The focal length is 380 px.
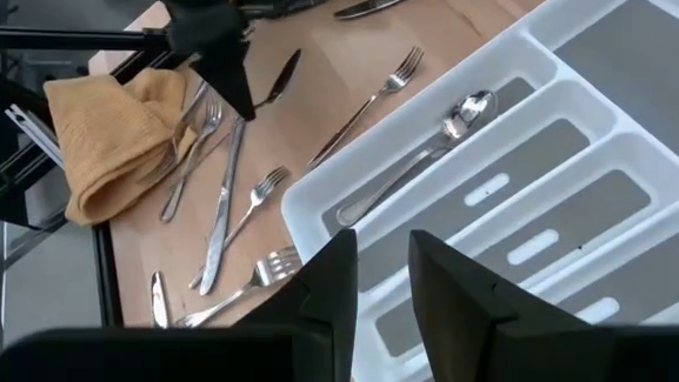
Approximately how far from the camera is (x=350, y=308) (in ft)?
0.29

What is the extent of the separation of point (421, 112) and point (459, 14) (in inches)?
5.77

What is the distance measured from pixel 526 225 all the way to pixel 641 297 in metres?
0.09

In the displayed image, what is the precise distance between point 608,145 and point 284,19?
0.43 metres

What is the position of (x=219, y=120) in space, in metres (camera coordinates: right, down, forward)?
(-0.159, -0.094, 0.509)

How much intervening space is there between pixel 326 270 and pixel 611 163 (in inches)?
11.73

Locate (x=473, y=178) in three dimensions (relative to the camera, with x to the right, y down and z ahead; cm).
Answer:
(11.9, -1.1, 33.6)

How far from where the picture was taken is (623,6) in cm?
33.1

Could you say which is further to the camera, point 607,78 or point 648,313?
point 607,78

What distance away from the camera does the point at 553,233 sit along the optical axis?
29.4 cm

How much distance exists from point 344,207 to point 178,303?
0.23 meters

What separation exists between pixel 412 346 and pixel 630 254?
17.6 centimetres

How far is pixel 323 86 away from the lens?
455mm

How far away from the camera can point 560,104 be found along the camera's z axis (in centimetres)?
30.8

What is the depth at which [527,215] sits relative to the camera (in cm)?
30.3

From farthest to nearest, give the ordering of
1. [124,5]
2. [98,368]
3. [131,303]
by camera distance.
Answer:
[124,5] > [131,303] > [98,368]

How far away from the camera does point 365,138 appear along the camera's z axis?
1.131 feet

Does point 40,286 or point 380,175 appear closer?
point 380,175

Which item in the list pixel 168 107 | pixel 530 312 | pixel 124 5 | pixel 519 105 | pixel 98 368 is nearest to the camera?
pixel 98 368

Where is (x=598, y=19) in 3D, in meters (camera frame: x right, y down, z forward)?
(0.235, -0.156, 0.337)

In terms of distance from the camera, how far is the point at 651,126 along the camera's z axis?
0.960 ft

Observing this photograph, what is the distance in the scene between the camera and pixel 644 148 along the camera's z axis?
0.26 metres

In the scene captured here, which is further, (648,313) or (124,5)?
(124,5)
